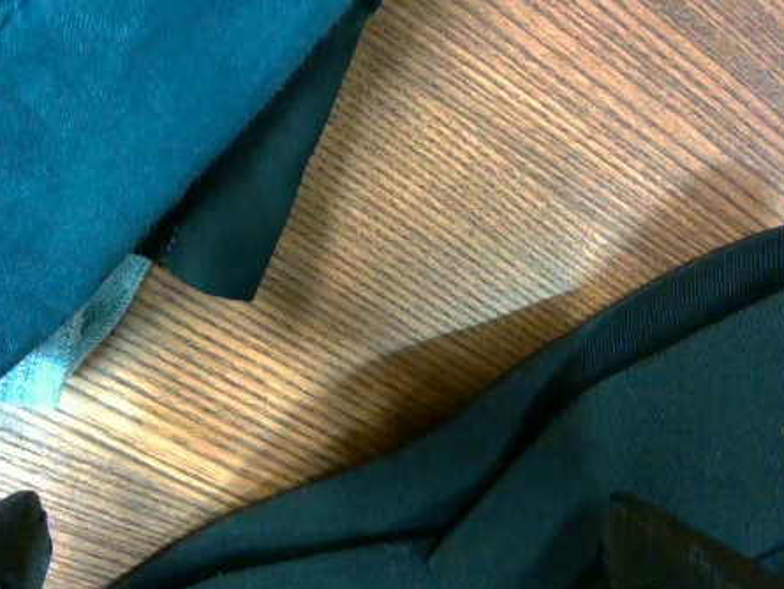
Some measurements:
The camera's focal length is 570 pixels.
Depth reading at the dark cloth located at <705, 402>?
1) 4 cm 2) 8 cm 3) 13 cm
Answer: 3)
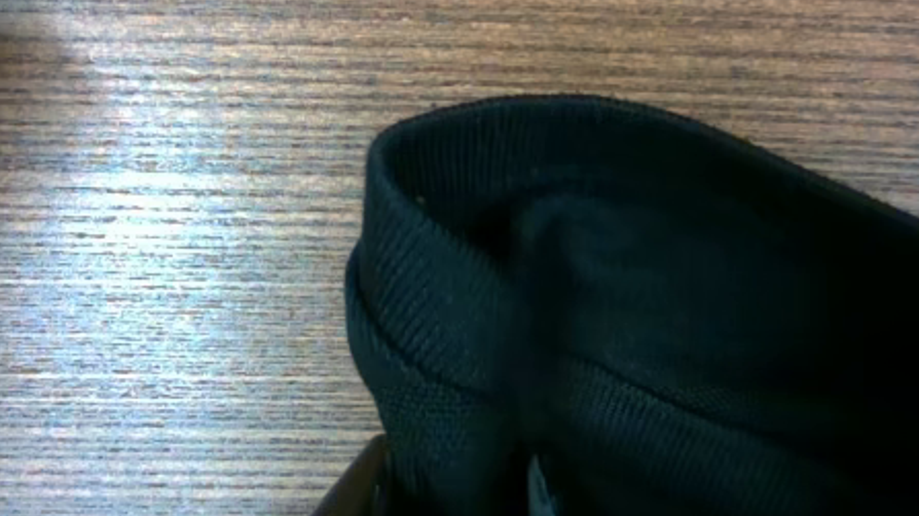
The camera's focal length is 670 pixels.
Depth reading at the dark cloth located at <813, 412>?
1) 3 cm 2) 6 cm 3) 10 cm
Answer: 3)
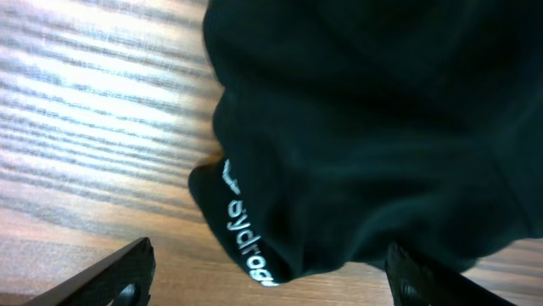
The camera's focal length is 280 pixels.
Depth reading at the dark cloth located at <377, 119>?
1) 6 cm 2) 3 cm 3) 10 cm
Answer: 3)
